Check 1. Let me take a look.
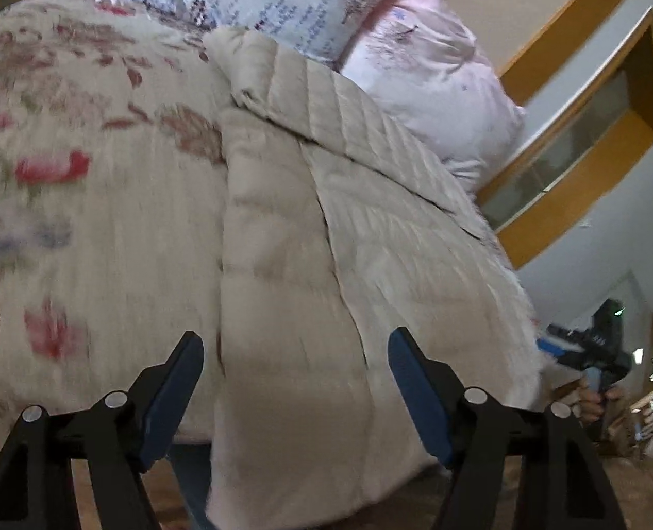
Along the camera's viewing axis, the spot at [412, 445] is 156 mm out.
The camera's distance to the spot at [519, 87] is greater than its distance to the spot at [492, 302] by 396 mm.
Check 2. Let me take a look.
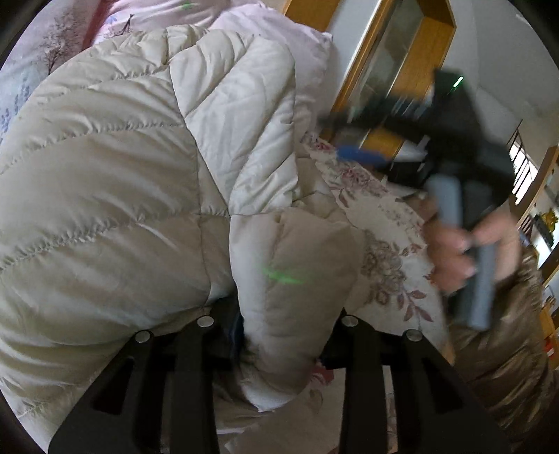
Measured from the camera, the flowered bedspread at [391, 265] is 259 mm away.
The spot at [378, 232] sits 317 mm from the camera.
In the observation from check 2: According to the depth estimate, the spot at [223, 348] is 65 mm from the camera.
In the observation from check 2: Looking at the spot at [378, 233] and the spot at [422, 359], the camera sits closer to the spot at [422, 359].
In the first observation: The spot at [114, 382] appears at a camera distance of 87 mm.
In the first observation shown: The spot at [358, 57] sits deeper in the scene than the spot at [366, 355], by 327 mm.
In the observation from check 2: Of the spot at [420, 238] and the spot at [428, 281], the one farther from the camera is the spot at [420, 238].
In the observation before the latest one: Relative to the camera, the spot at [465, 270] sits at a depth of 307 mm.
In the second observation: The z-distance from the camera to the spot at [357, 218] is 326 mm.
